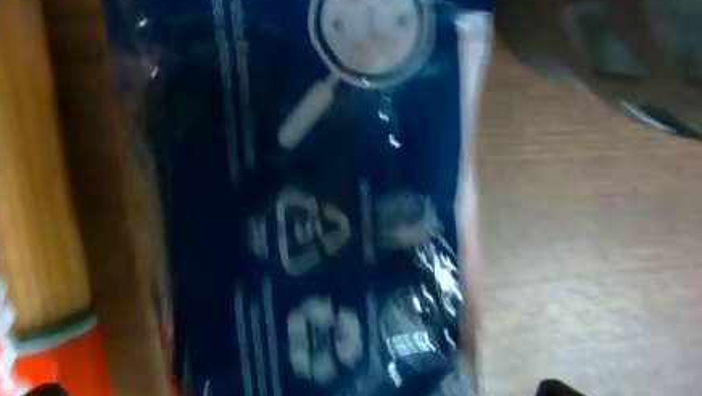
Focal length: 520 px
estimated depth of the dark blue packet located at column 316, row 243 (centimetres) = 7.5
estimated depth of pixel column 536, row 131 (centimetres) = 16.8
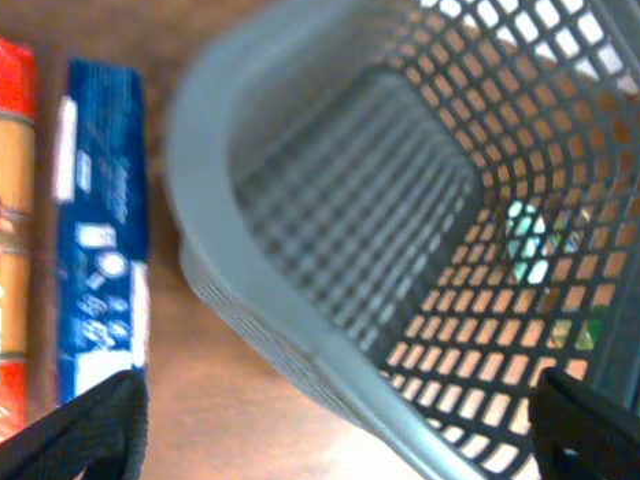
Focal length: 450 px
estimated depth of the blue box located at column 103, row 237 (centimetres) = 32.9
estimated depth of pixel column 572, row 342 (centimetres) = 30.9
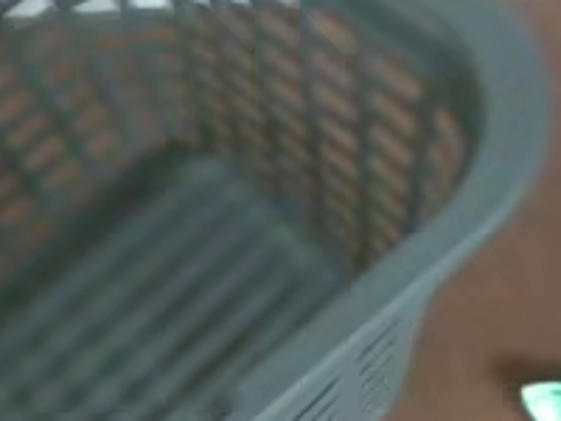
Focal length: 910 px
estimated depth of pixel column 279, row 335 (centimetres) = 53.7
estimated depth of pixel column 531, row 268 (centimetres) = 56.6
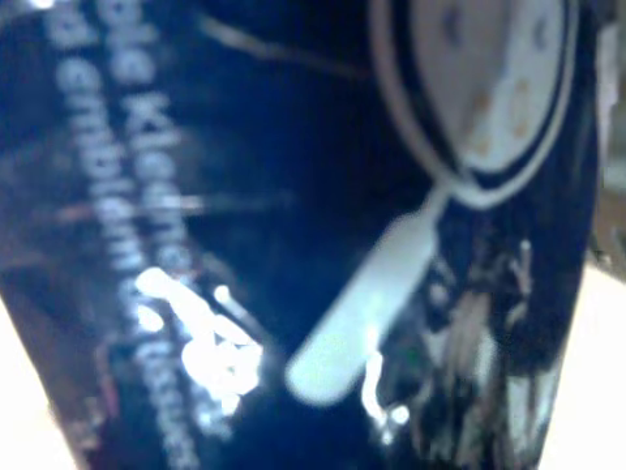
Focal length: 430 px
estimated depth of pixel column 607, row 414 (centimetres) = 25.0
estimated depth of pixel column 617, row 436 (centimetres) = 25.2
